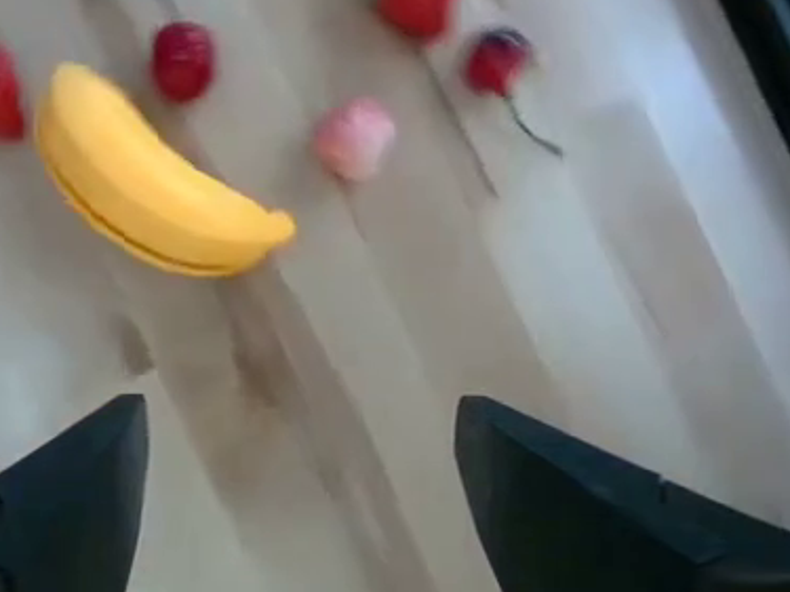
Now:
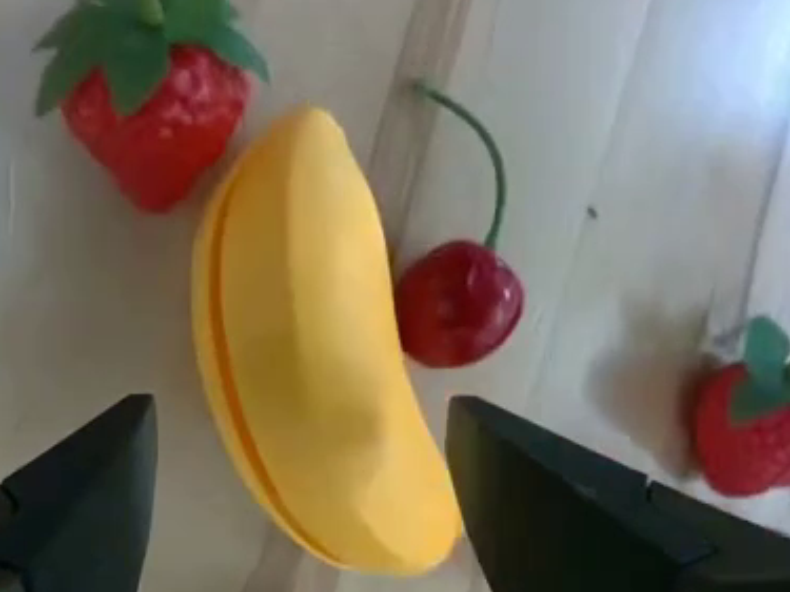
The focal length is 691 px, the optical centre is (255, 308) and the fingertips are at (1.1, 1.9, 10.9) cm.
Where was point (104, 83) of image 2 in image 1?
out of view
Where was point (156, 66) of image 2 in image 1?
out of view
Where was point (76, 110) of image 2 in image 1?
out of view
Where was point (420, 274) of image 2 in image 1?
[156, 55]
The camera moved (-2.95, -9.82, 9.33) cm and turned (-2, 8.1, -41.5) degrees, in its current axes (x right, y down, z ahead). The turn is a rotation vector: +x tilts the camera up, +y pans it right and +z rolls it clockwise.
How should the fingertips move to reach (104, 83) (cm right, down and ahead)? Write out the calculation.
Match in image 1: out of view, so can't triangulate
Depth: about 10.2 cm
Right of the camera = (x - centre x) * depth / focal length = (104 - 255) * 10.2 / 691 = -2.2 cm
Down from the camera = (y - centre y) * depth / focal length = (83 - 308) * 10.2 / 691 = -3.3 cm
From the fingertips = (right, down, depth) - fingertips = (-2.2, -3.3, 10.2) - (1.1, 1.9, 10.9) = (-3.3, -5.2, -0.7) cm
Is that point where the fingertips would close? no
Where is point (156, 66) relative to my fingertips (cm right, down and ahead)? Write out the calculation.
Match in image 1: out of view, so can't triangulate
Depth: about 10.1 cm
Right of the camera = (x - centre x) * depth / focal length = (156 - 255) * 10.1 / 691 = -1.4 cm
Down from the camera = (y - centre y) * depth / focal length = (66 - 308) * 10.1 / 691 = -3.5 cm
From the fingertips = (right, down, depth) - fingertips = (-1.4, -3.5, 10.1) - (1.1, 1.9, 10.9) = (-2.5, -5.4, -0.8) cm
Is that point where the fingertips would close? no
